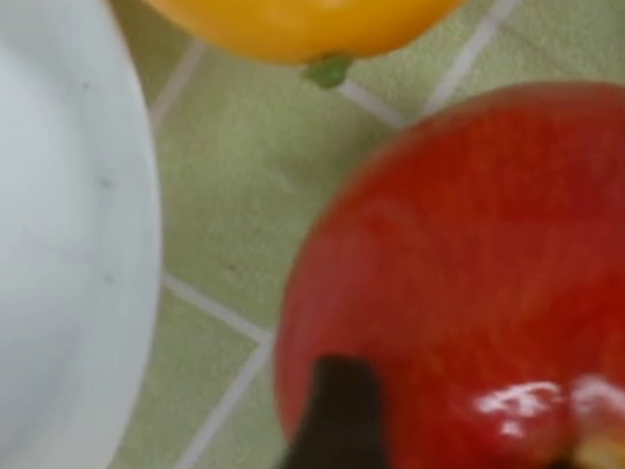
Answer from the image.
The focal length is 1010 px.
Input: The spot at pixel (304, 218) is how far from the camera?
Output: 182 mm
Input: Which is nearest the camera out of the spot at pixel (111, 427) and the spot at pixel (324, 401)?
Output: the spot at pixel (324, 401)
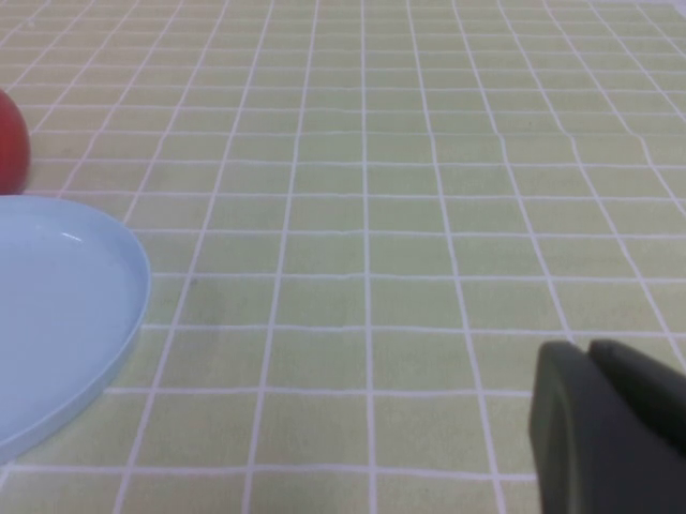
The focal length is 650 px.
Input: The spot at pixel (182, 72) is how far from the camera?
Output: 537 mm
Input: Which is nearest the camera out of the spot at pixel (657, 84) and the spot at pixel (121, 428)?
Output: the spot at pixel (121, 428)
